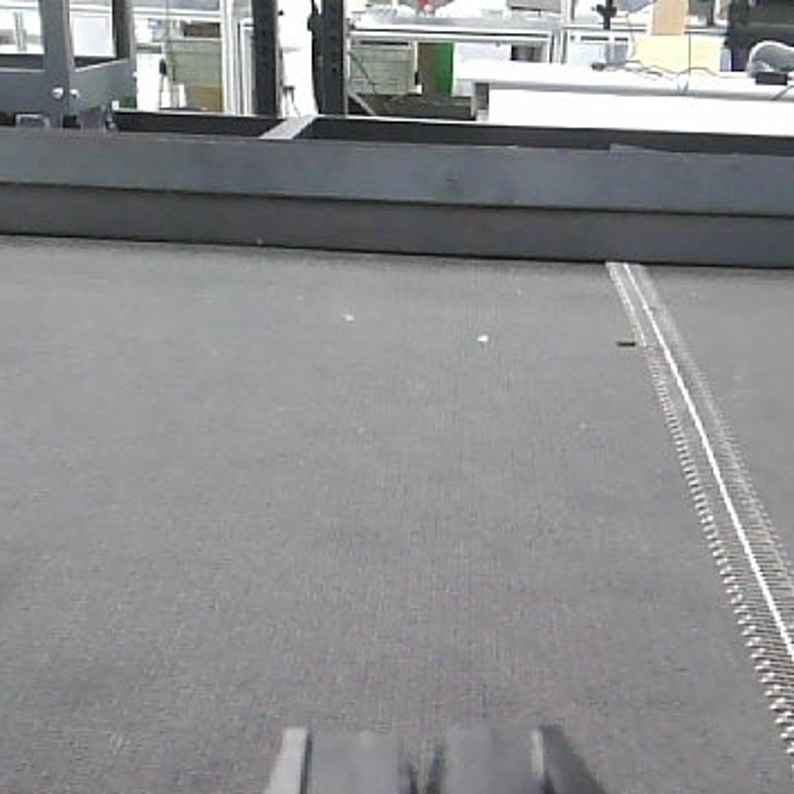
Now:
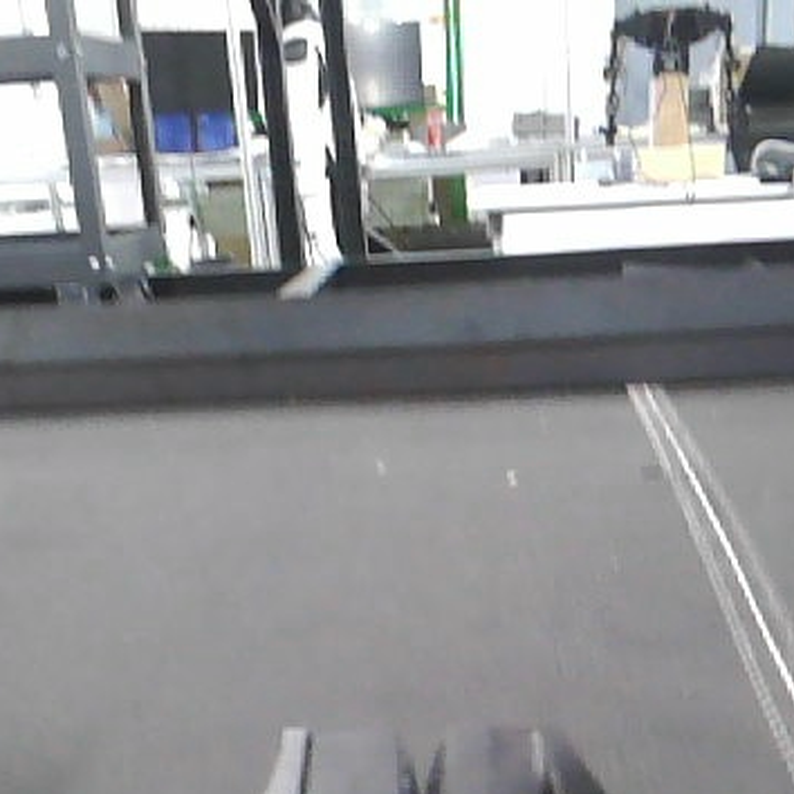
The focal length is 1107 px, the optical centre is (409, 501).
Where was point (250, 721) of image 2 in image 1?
[196, 545]
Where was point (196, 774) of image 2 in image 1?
[137, 591]
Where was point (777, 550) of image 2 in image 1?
[745, 427]
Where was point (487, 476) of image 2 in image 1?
[457, 335]
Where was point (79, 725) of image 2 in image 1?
[18, 536]
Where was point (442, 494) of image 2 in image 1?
[410, 348]
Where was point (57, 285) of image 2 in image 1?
[16, 114]
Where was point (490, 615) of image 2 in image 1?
[450, 465]
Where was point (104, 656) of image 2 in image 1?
[47, 472]
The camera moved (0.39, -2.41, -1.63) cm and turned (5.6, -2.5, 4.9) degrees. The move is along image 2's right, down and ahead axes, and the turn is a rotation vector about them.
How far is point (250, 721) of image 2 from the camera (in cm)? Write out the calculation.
Same point in image 1: (196, 545)
Lens distortion: small
Corrected for the turn = (196, 545) rotated by (-5.6, 2.5, -4.9) degrees = (253, 669)
Parallax in y = 669 - 721 = -52 px
Pixels from centre = 669 - 501 = 168 px
Depth = (focal length × move down - pixels from centre × move ahead) / parallax = (1107 × (-2.41) - 168 × (-1.63)) / (-52) = (-2667.87 - (-273.84)) / (-52) = -2394.03 / (-52) = 46.0 cm
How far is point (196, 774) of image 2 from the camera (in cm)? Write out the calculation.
Same point in image 1: (137, 591)
Lens distortion: small
Corrected for the turn = (137, 591) rotated by (-5.6, 2.5, -4.9) degrees = (198, 721)
Parallax in y = 721 - 774 = -53 px
Pixels from centre = 721 - 501 = 220 px
Depth = (focal length × move down - pixels from centre × move ahead) / parallax = (1107 × (-2.41) - 220 × (-1.63)) / (-53) = (-2667.87 - (-358.6)) / (-53) = -2309.27 / (-53) = 43.6 cm
